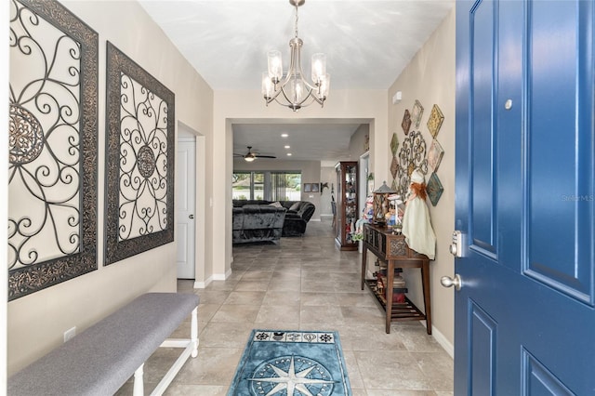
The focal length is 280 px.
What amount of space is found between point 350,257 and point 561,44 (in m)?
5.24

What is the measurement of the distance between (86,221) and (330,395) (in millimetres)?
1787

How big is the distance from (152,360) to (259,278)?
2151 mm

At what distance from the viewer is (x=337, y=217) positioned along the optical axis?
728cm

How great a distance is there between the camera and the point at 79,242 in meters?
1.61

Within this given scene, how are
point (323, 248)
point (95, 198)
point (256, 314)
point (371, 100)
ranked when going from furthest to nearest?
point (323, 248)
point (371, 100)
point (256, 314)
point (95, 198)

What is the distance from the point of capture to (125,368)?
3.96ft

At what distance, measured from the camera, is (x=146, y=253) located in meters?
2.31

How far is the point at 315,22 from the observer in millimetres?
2385

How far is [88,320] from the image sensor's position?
168 centimetres

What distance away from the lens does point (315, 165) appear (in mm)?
12508

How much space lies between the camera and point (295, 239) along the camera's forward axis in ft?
26.4

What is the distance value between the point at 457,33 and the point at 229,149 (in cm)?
359

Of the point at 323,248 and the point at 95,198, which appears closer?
the point at 95,198

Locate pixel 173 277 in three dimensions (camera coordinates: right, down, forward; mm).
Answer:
(-1232, 789, 2809)

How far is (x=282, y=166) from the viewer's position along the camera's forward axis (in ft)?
41.3

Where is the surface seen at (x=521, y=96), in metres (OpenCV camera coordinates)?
(0.59, -0.27, 0.74)

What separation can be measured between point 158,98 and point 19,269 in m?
1.67

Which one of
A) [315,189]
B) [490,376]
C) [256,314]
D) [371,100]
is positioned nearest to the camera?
[490,376]

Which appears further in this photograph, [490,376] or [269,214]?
[269,214]

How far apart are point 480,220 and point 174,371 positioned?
75.3 inches

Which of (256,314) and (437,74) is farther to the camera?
(256,314)

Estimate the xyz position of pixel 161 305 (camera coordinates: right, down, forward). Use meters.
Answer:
(-0.89, 0.70, 1.84)
